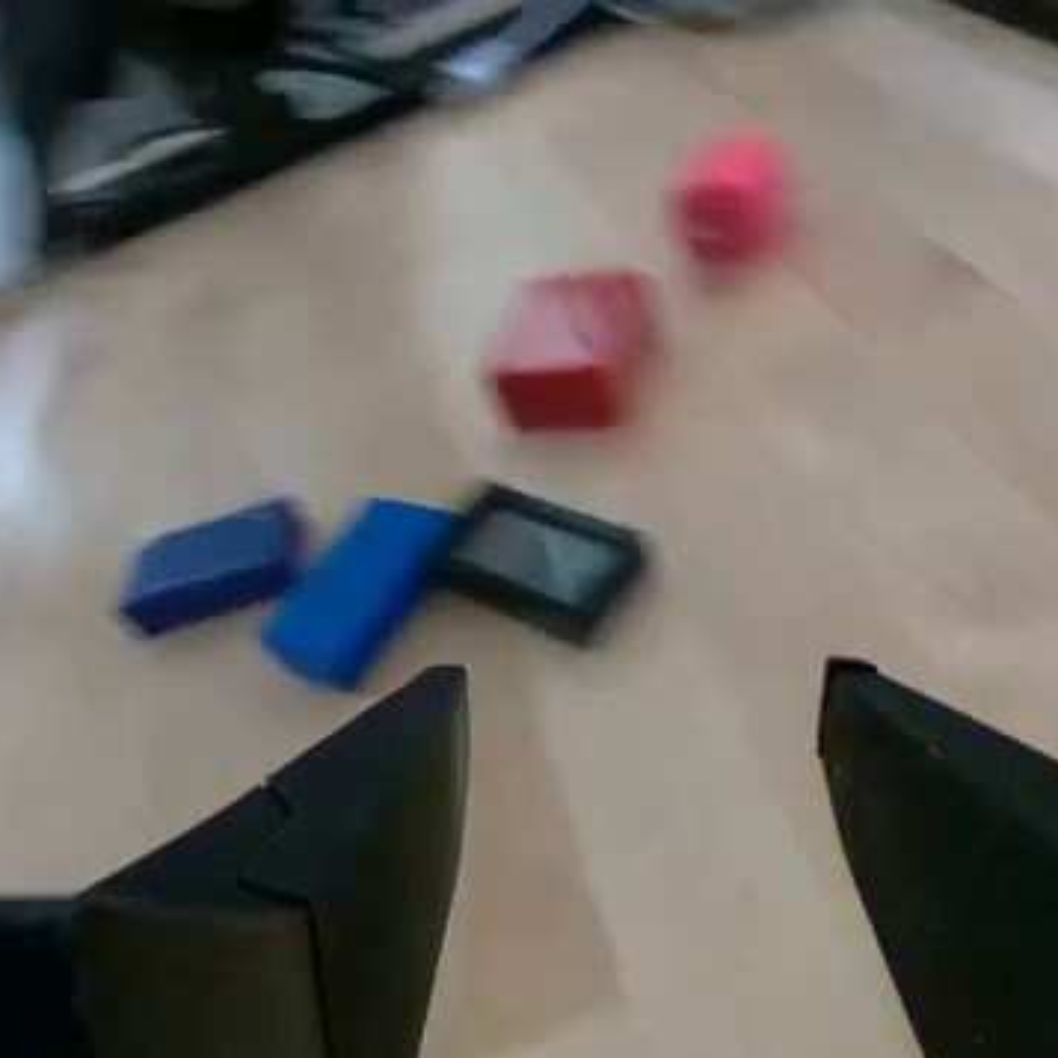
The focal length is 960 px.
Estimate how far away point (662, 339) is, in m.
0.35
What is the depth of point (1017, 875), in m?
0.07
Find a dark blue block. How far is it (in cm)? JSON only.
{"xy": [351, 603], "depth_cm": 28.3}
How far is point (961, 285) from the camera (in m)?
0.32
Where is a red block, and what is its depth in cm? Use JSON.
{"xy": [576, 351], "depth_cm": 31.7}
